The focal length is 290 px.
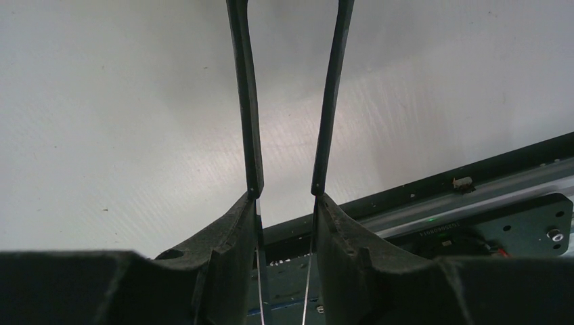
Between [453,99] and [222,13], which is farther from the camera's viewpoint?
[453,99]

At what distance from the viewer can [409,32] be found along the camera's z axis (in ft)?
0.577

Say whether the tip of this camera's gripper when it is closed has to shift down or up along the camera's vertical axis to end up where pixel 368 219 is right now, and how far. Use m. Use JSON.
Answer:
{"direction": "down", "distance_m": 0.030}

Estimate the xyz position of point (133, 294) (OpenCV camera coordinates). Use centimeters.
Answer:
(-1.8, 1.5, 3.4)

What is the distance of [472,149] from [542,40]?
0.257ft

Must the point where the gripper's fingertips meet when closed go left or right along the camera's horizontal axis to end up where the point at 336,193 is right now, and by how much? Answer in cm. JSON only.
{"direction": "right", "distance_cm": 3.9}

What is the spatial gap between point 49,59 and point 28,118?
0.168 ft

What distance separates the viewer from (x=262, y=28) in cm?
17.5

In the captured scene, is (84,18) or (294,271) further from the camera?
(294,271)

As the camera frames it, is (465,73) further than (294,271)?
No

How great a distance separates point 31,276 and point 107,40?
0.189 metres

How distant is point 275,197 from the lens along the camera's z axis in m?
0.239

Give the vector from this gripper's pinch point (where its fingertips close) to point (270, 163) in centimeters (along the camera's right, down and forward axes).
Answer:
(-1.3, -1.6, 7.3)

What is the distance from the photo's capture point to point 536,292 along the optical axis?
3.2 cm

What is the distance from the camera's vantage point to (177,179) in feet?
0.755

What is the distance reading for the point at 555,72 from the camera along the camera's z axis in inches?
7.41

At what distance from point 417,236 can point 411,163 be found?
6.9 cm

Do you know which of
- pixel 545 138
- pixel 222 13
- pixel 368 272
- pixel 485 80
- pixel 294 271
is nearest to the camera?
pixel 368 272

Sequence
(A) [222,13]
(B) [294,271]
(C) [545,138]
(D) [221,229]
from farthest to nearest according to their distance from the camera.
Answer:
(B) [294,271] → (C) [545,138] → (A) [222,13] → (D) [221,229]

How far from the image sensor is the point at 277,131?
20.9cm

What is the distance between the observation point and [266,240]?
0.871 ft

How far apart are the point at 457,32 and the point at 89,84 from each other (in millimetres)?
237

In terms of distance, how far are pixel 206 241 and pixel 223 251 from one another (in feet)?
0.039

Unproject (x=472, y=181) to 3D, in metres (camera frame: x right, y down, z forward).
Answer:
(0.156, 0.016, 0.246)

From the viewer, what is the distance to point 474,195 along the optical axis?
0.245 m

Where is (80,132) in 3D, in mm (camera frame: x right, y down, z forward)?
(-151, -22, 209)

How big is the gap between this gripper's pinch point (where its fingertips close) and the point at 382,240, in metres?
0.068
